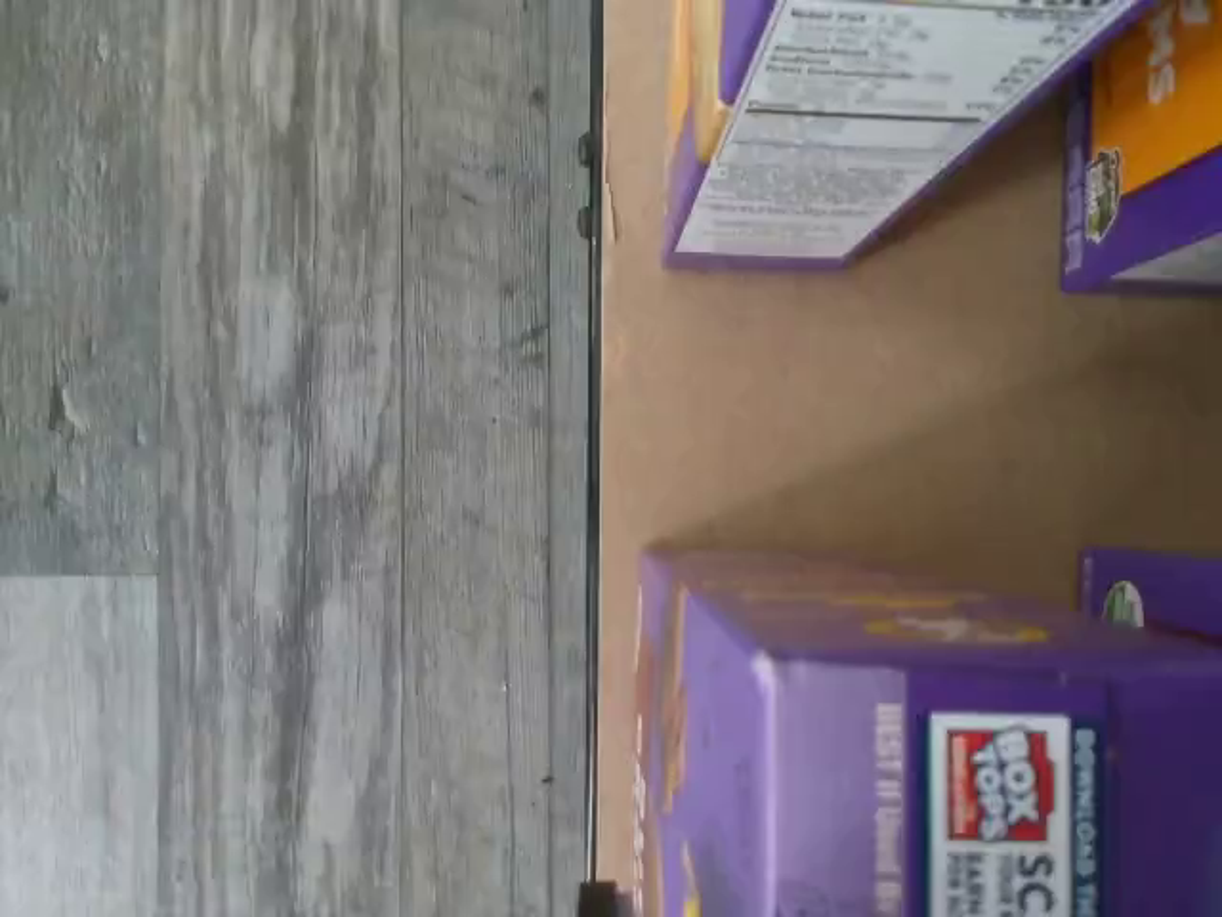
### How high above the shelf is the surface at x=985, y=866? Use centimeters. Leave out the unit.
20.2

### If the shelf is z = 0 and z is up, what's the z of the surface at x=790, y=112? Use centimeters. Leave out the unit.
12.8

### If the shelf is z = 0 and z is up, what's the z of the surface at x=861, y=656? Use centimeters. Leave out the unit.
19.9

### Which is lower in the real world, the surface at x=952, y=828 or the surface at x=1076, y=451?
surface at x=1076, y=451

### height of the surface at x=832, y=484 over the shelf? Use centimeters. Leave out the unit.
0.0

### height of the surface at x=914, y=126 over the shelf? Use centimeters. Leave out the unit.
12.3

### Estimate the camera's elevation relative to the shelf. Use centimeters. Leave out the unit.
30.6

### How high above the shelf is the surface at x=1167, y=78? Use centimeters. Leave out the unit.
5.6

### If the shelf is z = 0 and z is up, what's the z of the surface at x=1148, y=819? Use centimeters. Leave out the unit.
20.1

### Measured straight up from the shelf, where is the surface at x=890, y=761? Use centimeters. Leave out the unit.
20.2

